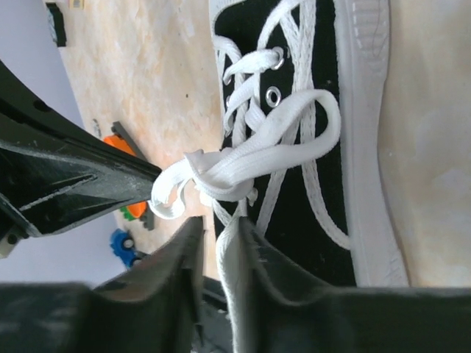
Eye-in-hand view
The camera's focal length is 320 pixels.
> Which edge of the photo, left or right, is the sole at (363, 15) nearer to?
right
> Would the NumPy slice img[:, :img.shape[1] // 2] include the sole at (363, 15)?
no
